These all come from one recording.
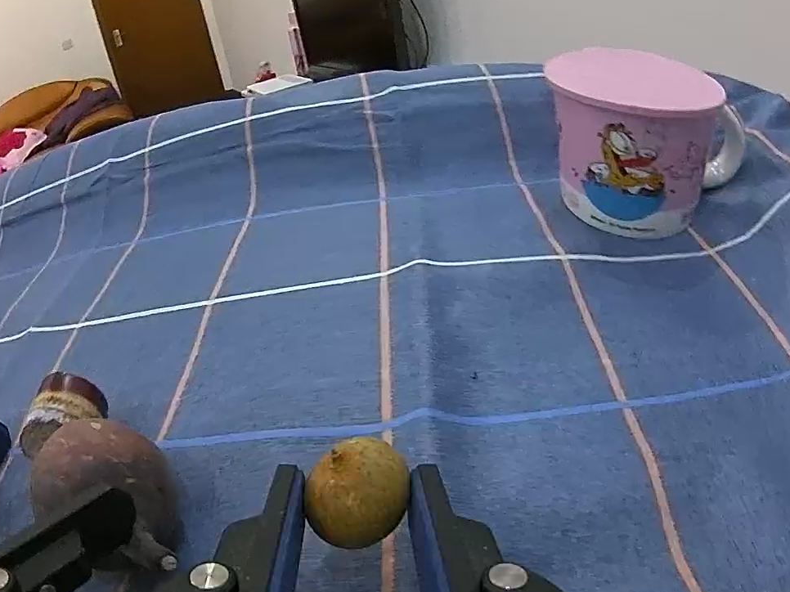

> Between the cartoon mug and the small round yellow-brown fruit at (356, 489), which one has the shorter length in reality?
small round yellow-brown fruit
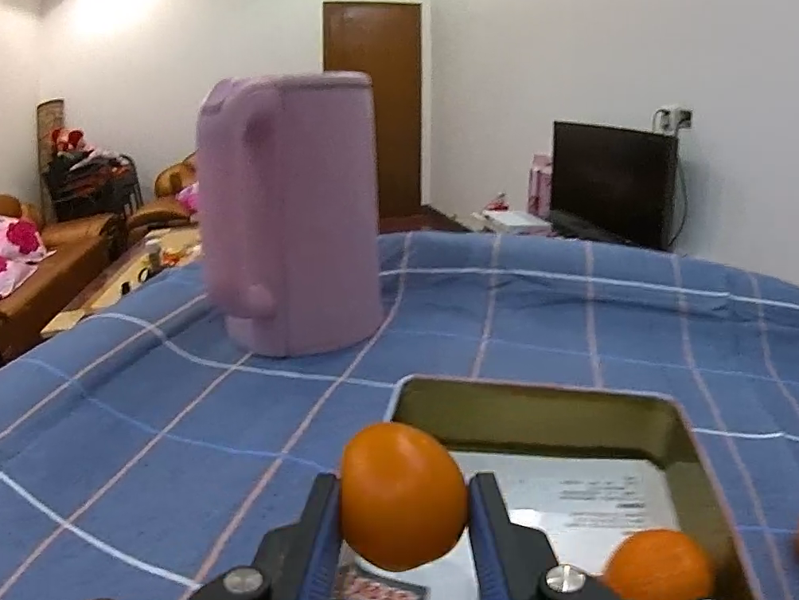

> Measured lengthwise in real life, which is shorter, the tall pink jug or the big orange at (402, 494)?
big orange
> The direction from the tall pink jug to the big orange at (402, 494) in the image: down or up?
down
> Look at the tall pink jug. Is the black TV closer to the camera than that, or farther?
farther
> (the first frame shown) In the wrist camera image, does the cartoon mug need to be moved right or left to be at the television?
left
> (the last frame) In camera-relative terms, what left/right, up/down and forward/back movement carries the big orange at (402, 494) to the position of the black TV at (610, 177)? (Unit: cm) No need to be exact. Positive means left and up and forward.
-79, +75, +155
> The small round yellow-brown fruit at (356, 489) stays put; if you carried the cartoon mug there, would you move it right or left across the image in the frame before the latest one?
left
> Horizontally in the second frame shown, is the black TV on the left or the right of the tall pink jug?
right
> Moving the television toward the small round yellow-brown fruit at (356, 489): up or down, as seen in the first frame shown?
down
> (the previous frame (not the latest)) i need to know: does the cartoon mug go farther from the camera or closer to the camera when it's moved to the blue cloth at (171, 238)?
farther
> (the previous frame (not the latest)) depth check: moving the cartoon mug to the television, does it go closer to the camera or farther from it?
farther
